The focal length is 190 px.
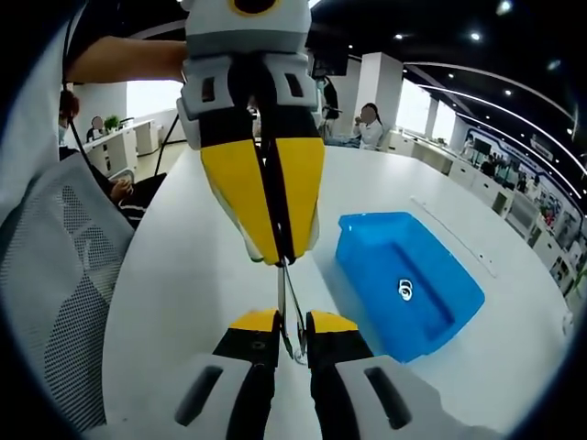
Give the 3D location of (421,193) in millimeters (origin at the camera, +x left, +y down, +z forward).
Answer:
(-357, -86, 463)

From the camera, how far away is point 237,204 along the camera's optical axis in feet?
0.210

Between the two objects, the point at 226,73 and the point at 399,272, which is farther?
the point at 399,272

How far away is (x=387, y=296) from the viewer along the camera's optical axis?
0.141 meters

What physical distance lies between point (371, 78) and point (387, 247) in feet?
14.337

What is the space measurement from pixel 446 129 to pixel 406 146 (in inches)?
125.28

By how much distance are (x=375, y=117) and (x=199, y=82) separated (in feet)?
8.133

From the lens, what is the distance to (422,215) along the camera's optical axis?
35.4cm

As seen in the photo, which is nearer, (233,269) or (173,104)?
(233,269)

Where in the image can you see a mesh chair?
(55, 276)

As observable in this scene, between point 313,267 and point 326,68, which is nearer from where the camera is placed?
point 313,267

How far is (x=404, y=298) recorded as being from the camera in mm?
179

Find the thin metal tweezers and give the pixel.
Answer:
(285, 302)

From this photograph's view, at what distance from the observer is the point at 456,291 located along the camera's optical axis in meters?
0.159

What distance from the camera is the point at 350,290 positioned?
0.634 feet

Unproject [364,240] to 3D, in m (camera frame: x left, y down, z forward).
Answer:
(-0.088, 0.021, 0.237)

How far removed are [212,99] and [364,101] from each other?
4.467 meters

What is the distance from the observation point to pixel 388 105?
127.92 inches

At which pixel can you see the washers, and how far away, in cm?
[404, 289], 18.9 cm

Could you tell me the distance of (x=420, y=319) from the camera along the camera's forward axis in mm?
159

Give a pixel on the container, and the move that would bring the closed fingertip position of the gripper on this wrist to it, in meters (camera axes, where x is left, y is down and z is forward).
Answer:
(436,317), offset (-0.156, 0.044, 0.033)
